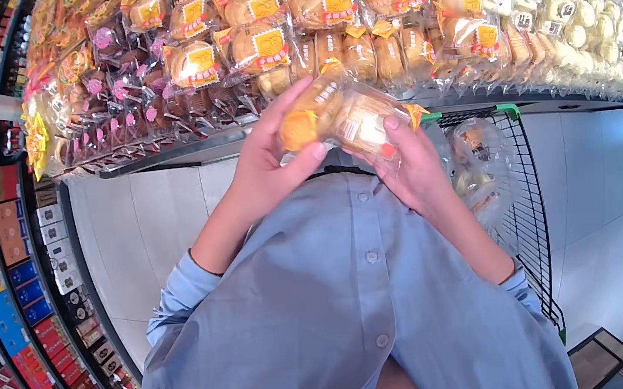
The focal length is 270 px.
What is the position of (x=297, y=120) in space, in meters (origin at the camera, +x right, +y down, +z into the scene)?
(-0.013, -0.066, 0.234)

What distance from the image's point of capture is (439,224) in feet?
1.041

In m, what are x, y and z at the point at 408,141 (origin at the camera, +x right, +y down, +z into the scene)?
(0.101, -0.056, 0.267)

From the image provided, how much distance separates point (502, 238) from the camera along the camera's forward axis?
775 mm

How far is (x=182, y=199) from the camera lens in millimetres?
1576

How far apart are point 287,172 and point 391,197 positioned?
0.479 ft

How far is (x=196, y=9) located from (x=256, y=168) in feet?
0.893

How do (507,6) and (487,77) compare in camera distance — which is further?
(487,77)

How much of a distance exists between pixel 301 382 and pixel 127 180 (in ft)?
5.770

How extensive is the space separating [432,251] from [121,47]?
0.623 metres

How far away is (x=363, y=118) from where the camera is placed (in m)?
0.288

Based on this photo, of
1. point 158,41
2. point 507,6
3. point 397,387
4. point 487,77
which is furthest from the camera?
point 487,77

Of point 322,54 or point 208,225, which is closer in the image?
point 208,225

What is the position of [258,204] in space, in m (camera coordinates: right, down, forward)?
(-0.055, 0.010, 0.272)

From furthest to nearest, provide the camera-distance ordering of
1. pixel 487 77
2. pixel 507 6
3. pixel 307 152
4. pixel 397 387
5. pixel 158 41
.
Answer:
1. pixel 487 77
2. pixel 158 41
3. pixel 507 6
4. pixel 307 152
5. pixel 397 387

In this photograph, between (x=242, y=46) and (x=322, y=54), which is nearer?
(x=242, y=46)

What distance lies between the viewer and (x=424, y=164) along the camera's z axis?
0.899 ft

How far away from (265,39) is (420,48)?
231 millimetres

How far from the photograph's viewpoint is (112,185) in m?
1.406

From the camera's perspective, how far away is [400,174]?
0.313 meters

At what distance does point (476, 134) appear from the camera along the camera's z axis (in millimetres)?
740

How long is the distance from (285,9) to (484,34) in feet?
0.929

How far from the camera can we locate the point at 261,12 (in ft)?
1.016
